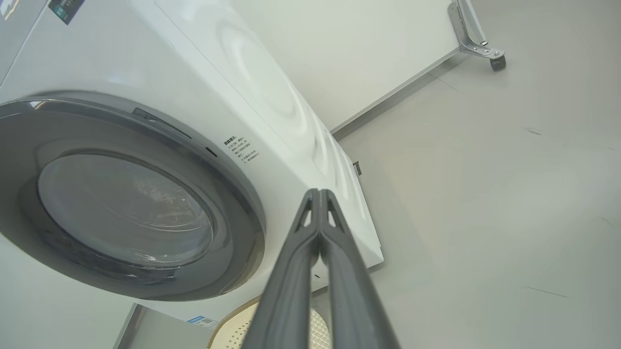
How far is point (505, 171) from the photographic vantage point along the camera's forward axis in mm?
533

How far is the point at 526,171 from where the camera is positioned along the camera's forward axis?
504 mm

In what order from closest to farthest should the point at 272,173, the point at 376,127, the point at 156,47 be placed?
the point at 156,47
the point at 272,173
the point at 376,127

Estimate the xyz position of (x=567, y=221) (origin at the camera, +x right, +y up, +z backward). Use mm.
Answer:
(463, -89, -402)

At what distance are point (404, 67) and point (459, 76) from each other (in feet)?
0.66

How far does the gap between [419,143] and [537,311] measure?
1.665 ft

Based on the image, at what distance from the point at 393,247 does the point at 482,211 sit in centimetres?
20.9

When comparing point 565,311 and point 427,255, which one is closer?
point 565,311

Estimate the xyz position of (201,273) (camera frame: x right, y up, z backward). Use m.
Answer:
(-0.211, -0.202, -0.472)

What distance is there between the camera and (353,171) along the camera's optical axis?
2.515 ft

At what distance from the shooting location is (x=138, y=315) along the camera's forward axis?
3.679 ft

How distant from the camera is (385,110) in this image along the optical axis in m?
1.00

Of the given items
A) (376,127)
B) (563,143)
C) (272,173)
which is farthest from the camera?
(376,127)

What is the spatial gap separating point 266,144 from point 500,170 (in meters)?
0.55

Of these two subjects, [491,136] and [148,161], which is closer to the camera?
[148,161]

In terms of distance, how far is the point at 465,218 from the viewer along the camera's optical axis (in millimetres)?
521

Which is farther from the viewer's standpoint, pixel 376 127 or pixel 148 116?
pixel 376 127

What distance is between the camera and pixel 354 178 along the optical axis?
727mm

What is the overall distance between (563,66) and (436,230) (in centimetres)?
58.5

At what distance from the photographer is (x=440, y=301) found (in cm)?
44.2

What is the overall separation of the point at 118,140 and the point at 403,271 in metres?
0.57

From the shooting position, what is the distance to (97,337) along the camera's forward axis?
910 millimetres

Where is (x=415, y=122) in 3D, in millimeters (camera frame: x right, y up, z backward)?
(377, 172, -834)
